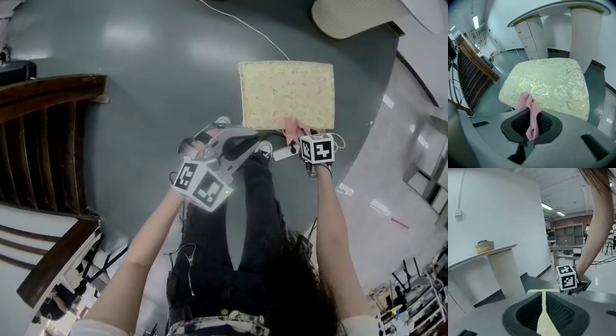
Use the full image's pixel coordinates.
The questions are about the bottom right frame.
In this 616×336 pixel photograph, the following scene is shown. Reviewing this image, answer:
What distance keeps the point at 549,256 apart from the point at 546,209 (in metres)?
3.477

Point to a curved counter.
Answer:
(464, 260)

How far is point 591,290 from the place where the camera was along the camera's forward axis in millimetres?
911

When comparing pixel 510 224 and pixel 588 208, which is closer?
pixel 510 224

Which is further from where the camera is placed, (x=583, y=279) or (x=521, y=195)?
(x=521, y=195)

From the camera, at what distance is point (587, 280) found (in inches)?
9.31

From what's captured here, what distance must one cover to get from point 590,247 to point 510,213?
1.407 meters

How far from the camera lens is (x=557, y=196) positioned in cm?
255.3

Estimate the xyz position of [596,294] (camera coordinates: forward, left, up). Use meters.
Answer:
(0.568, -0.822, -0.548)

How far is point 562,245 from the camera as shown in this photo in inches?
81.15

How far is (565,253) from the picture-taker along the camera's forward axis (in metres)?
3.274

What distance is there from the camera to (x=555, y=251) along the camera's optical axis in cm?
216.7

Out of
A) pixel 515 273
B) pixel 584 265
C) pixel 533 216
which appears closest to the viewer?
pixel 584 265

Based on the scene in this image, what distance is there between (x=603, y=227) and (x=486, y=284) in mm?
1357

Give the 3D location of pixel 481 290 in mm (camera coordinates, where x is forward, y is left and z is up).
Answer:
(873, 789, -562)

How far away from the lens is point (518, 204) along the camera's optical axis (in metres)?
1.344

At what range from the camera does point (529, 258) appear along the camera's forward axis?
1592mm

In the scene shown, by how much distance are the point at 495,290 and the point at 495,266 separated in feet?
2.135
